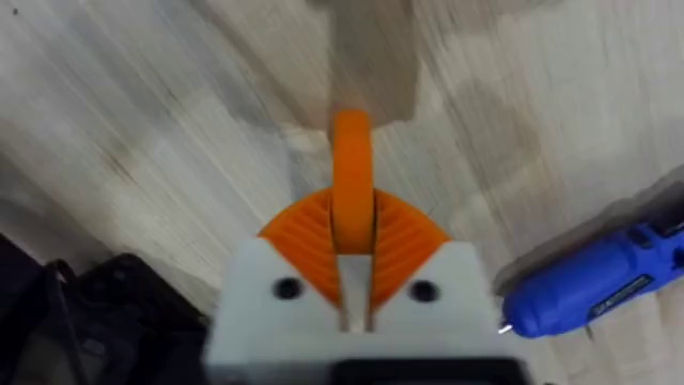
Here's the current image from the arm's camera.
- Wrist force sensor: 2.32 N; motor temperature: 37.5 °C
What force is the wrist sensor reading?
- The wrist force sensor reads 2.32 N.
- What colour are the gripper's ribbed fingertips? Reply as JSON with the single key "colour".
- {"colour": "orange"}
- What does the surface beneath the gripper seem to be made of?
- It seems to be made of pale wood, or something with a wood-grain finish.
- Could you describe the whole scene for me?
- A gripper with ribbed orange fingers on a white base reaches over a pale, wood-grained surface, with an orange object between the fingers. A blue tool with a thin metal tip lies on the right, and some dark, hard-to-identify items sit in the lower left.
- The point at (577, 197) or the point at (570, 85): which one is nearer the camera? Answer in a sentence.
- Between the point at (577, 197) and the point at (570, 85), the one that comes first in depth is the point at (570, 85).
